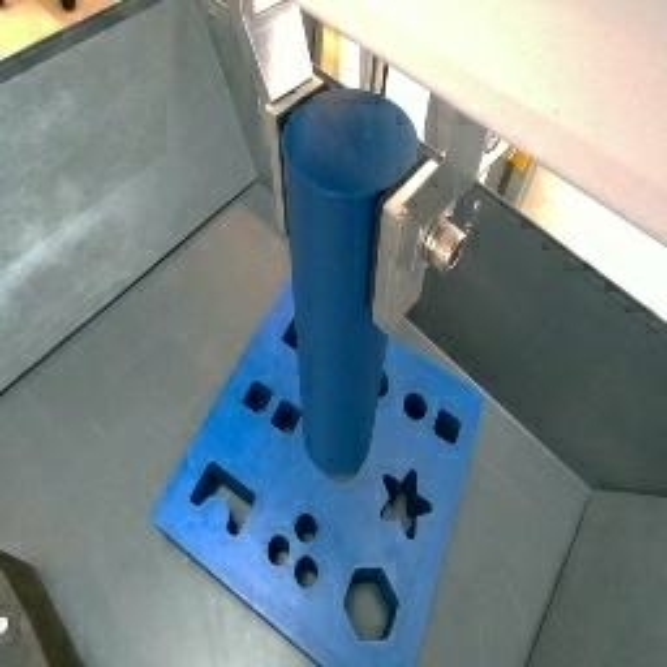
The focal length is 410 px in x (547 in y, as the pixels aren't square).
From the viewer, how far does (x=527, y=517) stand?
1.323 ft

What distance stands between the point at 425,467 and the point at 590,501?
181mm

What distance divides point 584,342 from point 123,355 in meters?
0.48

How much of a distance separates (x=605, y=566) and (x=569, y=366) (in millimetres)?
136

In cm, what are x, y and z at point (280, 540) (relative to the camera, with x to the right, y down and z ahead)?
(-3.9, 13.4, 34.9)

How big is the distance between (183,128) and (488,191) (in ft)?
1.27

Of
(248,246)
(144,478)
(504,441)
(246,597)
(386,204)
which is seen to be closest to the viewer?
(386,204)

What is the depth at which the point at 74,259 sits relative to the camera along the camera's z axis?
46.9cm

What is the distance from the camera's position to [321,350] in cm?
15.5

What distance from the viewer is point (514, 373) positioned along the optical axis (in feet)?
1.41

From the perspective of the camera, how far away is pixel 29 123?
17.49 inches

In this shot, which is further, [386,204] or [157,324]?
[157,324]

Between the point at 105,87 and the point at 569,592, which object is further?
the point at 105,87

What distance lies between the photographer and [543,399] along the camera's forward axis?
1.369ft

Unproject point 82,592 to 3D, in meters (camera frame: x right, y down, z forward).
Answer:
(-0.219, 0.175, 0.362)

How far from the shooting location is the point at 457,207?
0.41 m

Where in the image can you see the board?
(248, 511)

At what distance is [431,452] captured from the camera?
0.38 metres
